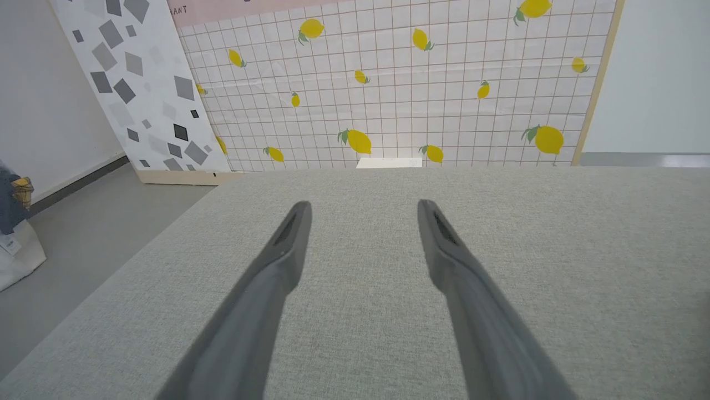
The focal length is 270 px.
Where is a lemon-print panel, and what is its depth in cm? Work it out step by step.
Pixel: (400, 83)
Edges: (203, 87), (595, 80)
Size in the image = sqrt((595 - 203)**2 + (87 - 80)**2) = 392 px
Actual size ~ 126.4 cm
Depth = focal length * actual size / size in the image = 270 * 126.4 / 392 = 87.1 cm
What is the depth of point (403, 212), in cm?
31.3
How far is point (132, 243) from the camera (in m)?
1.03
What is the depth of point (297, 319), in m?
0.21
